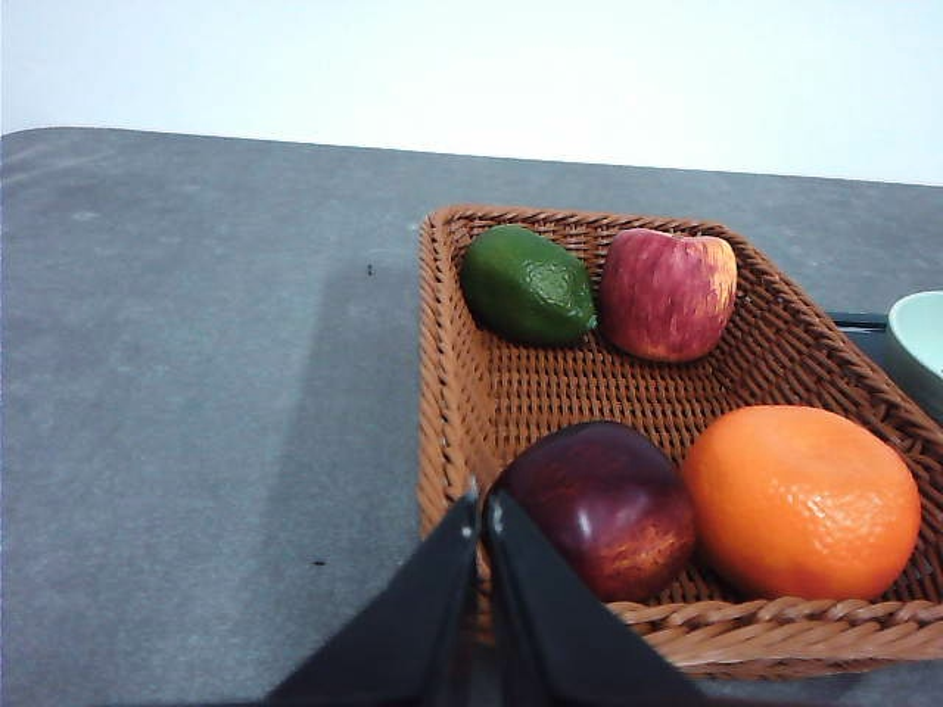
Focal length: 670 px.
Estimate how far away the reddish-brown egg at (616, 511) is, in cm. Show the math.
True size ≈ 5.8 cm
Endpoints: (545, 438), (677, 573)
Size in the image = √((677 − 545)² + (573 − 438)²) = 189 px
Distance = focal length × true size / size in the image = 670 × 5.8 / 189 = 20.6 cm
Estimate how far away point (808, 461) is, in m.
0.221
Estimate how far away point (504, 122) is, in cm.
69.7
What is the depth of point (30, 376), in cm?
33.2
